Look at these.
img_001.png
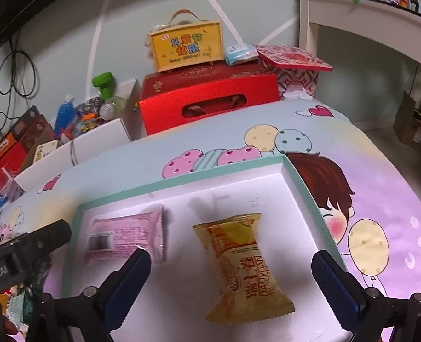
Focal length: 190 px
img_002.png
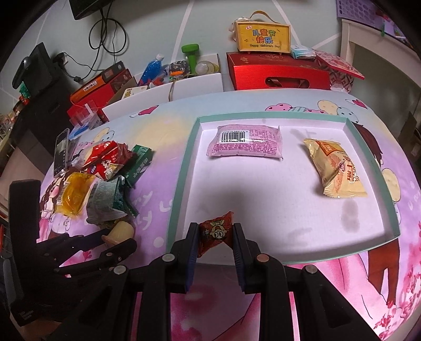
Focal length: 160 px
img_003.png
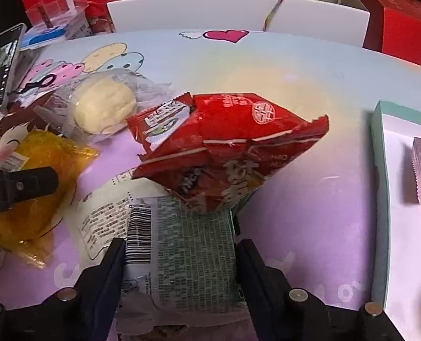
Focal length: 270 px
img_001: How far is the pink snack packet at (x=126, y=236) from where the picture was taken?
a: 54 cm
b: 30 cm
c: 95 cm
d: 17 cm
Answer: d: 17 cm
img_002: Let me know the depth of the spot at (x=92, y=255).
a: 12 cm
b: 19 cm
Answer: b: 19 cm
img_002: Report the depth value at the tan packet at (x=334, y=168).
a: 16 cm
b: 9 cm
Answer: a: 16 cm
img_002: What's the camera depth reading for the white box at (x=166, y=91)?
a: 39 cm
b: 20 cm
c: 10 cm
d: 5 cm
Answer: a: 39 cm
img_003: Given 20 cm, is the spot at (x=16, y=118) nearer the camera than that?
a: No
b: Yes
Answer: a: No
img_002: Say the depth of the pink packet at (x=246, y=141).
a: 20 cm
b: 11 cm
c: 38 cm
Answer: a: 20 cm
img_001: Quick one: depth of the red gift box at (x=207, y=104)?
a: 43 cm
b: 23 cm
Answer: a: 43 cm
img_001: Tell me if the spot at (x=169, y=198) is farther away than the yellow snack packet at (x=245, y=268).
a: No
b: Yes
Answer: b: Yes
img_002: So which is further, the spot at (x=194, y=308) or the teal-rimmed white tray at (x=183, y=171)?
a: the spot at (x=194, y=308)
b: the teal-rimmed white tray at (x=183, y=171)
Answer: b: the teal-rimmed white tray at (x=183, y=171)
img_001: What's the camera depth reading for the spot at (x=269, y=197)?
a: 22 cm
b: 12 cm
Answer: a: 22 cm
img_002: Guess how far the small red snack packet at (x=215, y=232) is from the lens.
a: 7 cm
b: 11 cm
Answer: b: 11 cm
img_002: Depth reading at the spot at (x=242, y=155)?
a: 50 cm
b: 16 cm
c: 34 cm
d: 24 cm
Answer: d: 24 cm
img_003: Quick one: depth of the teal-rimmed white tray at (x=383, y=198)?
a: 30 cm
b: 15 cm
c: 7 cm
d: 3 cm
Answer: b: 15 cm
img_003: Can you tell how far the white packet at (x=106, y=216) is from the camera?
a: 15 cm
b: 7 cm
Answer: a: 15 cm
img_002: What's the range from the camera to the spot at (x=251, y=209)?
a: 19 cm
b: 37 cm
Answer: a: 19 cm
